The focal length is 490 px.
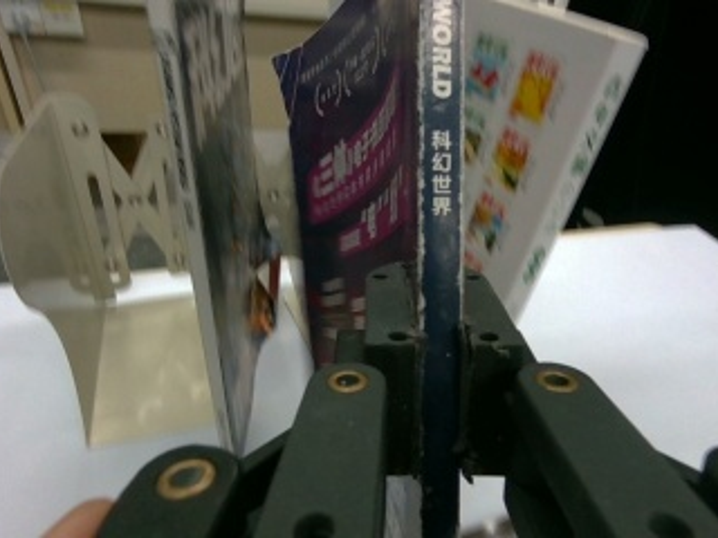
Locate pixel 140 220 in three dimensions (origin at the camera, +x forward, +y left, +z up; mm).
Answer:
(376, 165, 37)

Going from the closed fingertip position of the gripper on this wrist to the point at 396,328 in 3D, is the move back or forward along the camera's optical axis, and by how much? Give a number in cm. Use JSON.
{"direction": "back", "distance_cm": 2.9}

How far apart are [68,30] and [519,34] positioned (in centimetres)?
141.0

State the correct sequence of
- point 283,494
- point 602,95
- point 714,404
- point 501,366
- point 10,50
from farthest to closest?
1. point 10,50
2. point 714,404
3. point 602,95
4. point 501,366
5. point 283,494

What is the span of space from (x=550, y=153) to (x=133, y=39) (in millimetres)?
1407

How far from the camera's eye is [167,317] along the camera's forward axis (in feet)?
1.314

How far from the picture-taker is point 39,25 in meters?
1.240

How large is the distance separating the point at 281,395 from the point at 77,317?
5.64 inches

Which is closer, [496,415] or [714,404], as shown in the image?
[496,415]

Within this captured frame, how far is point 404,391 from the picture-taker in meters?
0.079

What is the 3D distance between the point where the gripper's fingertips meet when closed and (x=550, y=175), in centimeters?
13.9

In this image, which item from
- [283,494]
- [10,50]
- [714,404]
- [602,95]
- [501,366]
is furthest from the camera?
[10,50]

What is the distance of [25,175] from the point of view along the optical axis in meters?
0.256

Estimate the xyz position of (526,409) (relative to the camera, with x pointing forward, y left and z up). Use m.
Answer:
(0.065, -0.023, -0.019)

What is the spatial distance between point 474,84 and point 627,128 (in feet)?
4.618

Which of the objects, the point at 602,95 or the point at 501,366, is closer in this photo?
the point at 501,366

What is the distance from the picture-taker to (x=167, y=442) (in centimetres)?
31.1

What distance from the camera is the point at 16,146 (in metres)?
0.247

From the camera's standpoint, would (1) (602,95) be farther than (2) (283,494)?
Yes

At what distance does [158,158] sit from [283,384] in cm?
18.5

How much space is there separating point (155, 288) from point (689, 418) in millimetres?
452

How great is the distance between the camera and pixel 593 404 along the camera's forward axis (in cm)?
6.3

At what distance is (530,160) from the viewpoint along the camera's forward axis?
22.9cm

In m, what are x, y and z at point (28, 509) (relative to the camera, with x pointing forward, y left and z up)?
(0.271, 0.179, -0.131)

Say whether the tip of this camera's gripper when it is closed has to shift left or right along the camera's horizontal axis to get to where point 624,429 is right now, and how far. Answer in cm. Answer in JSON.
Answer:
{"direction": "right", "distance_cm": 1.7}

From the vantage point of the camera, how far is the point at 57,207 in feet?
1.006

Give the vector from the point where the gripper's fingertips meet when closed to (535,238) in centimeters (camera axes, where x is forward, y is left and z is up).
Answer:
(12.1, -7.1, 2.2)
